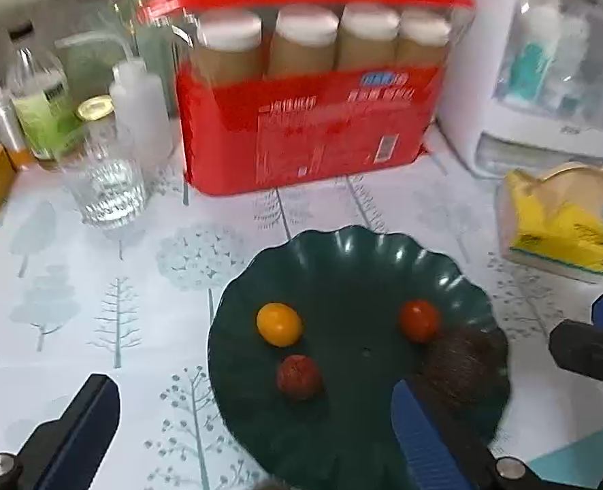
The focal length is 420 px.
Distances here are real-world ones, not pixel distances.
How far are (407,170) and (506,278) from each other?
0.181 metres

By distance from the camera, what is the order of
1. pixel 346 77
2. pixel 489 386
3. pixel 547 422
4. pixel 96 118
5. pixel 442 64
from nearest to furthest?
1. pixel 489 386
2. pixel 547 422
3. pixel 346 77
4. pixel 442 64
5. pixel 96 118

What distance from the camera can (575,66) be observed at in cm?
44.6

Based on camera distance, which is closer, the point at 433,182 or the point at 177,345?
the point at 177,345

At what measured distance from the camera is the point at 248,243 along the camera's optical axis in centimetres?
40.3

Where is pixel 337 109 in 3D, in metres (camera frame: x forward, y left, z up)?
(0.390, -0.036, 0.130)

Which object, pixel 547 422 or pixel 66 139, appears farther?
pixel 66 139

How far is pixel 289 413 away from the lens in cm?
28.6

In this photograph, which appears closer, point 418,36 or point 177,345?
point 177,345

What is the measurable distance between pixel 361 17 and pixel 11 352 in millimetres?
439

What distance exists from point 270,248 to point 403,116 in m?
0.206

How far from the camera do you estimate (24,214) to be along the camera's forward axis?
415 millimetres

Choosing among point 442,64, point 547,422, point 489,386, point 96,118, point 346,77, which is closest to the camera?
point 489,386

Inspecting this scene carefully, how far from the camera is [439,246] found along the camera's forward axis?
0.416 m

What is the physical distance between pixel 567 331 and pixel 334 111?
312 millimetres

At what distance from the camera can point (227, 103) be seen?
1.121ft

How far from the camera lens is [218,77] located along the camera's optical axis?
1.058ft

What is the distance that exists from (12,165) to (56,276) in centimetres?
22.9

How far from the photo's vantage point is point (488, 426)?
26.9 centimetres

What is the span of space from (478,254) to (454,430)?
0.360 metres

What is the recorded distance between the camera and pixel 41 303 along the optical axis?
336 mm

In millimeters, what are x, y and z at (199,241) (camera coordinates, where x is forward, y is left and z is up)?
(400, 100, 3)

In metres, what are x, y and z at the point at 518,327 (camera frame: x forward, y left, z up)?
(0.355, -0.209, -0.074)
